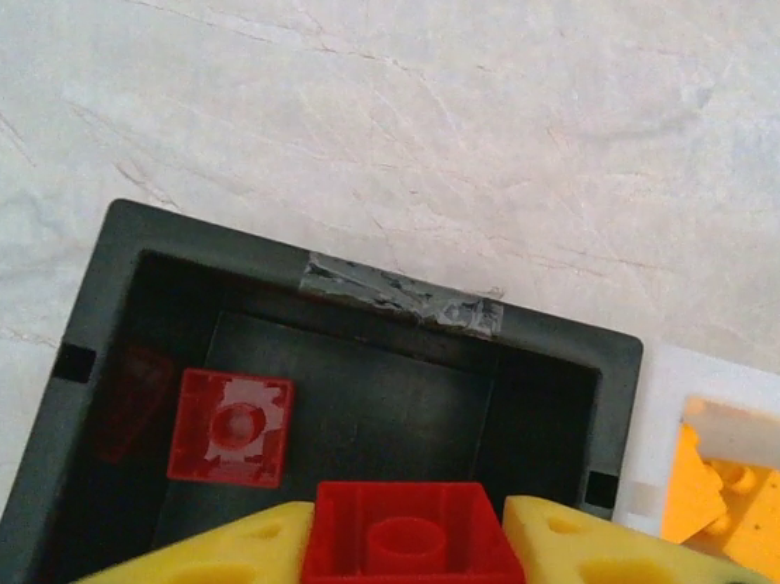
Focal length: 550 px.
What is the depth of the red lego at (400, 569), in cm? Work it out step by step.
Actual size ≈ 3.0 cm
Edges: (302, 569), (522, 569)
Size in pixels = 522 - 302 = 220 px
Distance from the camera = focal length * actual size / size in pixels = 550 * 3.0 / 220 = 7.5 cm
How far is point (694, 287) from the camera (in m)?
0.21
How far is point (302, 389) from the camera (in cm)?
18.7
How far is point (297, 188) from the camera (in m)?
0.20
